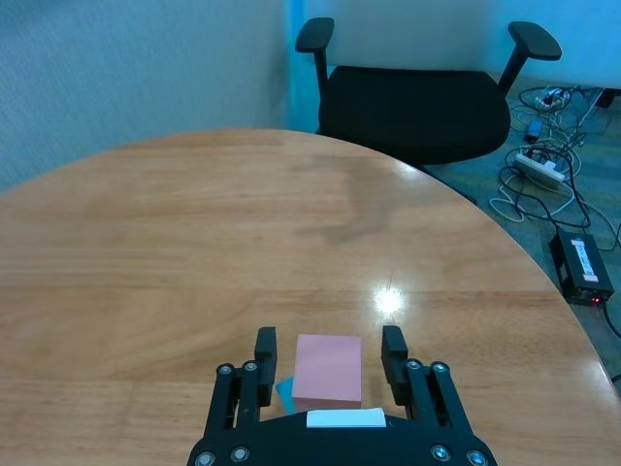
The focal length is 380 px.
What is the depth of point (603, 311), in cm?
113.1
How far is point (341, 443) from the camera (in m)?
0.101
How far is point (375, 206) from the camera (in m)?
0.364
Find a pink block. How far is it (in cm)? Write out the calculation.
Pixel: (327, 369)
Edges: (294, 372), (361, 372)
Apparent span = 361 − 294 = 67 px
Actual span ≈ 2.7 cm
Distance = focal length × actual span ÷ apparent span = 380 × 2.7 ÷ 67 = 15.3 cm
